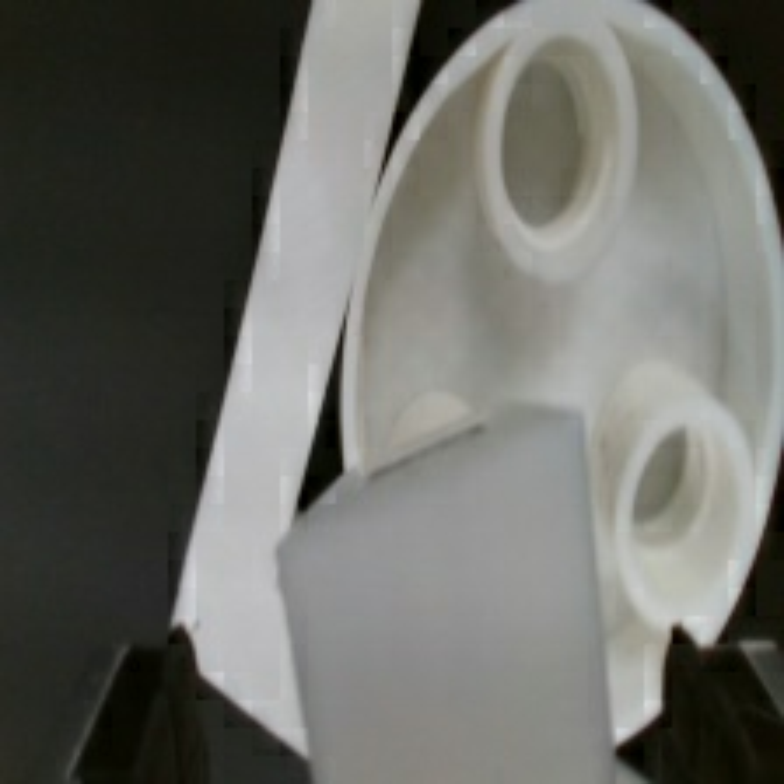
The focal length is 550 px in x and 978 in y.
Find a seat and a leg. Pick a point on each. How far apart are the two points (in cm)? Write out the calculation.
Seat: at (439, 264), depth ≈ 14.4 cm
Leg: at (474, 596), depth ≈ 6.4 cm
Difference in the image plane ≈ 3.2 cm
Depth difference = 14.4 - 6.4 = 8.0 cm
Total distance = √(difference in the image plane² + depth difference²) = √(3.2² + 8.0²) = 8.6 cm
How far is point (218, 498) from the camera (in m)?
0.131
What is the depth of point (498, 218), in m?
0.128
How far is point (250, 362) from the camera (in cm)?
12.8
